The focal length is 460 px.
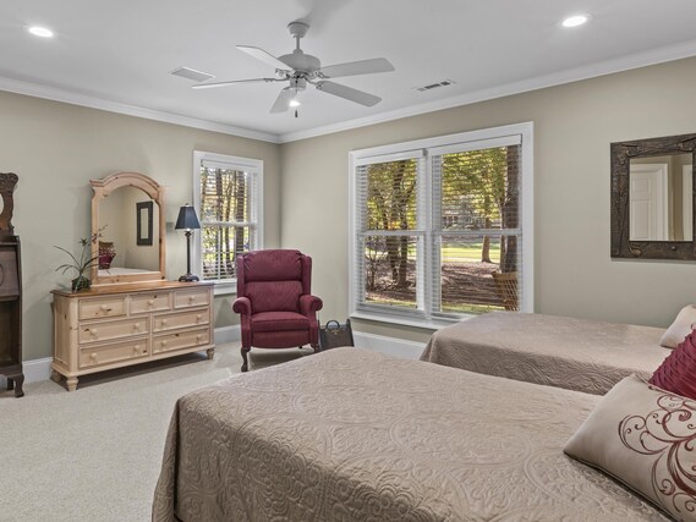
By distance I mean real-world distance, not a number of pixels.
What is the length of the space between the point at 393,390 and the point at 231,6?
2349mm

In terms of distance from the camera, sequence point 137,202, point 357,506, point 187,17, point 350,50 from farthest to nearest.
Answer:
point 137,202 > point 350,50 > point 187,17 > point 357,506

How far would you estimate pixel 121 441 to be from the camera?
9.46 feet

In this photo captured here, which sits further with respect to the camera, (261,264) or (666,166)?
(261,264)

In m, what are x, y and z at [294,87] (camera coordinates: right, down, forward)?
(-0.36, -1.16, 3.02)

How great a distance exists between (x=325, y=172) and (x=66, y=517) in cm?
437

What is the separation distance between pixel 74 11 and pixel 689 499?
3.55 metres

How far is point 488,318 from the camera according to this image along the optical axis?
355 cm

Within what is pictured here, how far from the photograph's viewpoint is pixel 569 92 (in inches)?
152

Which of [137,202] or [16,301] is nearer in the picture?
[16,301]

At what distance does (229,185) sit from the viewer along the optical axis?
5.67m

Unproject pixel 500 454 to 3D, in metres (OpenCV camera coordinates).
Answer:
(0.44, 0.56, 1.33)

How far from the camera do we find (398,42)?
126 inches

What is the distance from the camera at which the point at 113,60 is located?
11.3ft

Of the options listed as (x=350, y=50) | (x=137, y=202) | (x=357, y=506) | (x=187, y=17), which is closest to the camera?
(x=357, y=506)

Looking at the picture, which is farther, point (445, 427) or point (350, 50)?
point (350, 50)

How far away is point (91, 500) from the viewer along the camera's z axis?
224 cm

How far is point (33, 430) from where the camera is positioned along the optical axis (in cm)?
301

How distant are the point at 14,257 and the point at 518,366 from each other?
3.96 m

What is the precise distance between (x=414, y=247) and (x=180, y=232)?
105 inches

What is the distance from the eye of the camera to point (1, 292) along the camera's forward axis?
11.8ft

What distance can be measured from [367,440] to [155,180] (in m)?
4.39

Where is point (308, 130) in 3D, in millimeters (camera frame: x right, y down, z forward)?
(-499, -1657, 5753)
